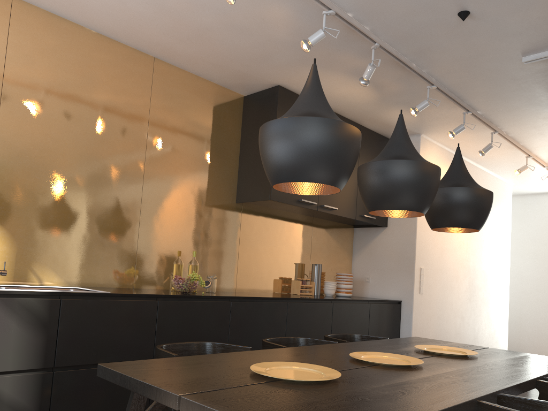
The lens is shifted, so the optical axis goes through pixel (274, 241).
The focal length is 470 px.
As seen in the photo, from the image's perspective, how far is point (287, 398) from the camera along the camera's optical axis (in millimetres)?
1477

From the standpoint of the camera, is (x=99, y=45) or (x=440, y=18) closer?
(x=440, y=18)

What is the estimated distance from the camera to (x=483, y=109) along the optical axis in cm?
455

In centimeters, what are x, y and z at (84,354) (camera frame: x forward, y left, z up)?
(276, 110, -66)

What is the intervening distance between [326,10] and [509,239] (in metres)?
5.79

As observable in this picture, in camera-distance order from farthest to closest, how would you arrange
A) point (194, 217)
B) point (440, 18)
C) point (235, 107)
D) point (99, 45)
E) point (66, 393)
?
1. point (235, 107)
2. point (194, 217)
3. point (99, 45)
4. point (440, 18)
5. point (66, 393)

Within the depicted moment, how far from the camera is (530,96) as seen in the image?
4.17 metres

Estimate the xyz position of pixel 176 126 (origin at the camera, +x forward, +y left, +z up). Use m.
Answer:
(4.05, 0.83, 0.98)

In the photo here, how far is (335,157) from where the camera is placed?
1740 millimetres

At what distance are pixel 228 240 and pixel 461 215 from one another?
230 centimetres

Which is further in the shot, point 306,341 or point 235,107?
point 235,107

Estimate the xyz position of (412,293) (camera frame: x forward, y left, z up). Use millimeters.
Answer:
(5269, -1540, -584)

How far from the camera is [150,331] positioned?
10.1 ft

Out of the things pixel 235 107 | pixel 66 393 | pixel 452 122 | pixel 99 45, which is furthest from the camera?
pixel 452 122

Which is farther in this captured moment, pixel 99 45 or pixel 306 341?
pixel 99 45

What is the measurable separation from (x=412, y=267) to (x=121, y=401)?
11.5 ft

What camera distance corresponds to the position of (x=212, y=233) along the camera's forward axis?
431 cm

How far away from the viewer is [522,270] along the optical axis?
8.20m

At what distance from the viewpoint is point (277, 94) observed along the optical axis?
4266 mm

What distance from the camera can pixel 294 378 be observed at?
1.77m

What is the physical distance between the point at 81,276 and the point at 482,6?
3223 mm

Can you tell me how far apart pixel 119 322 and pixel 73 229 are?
36.1 inches

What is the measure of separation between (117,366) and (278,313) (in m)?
2.23
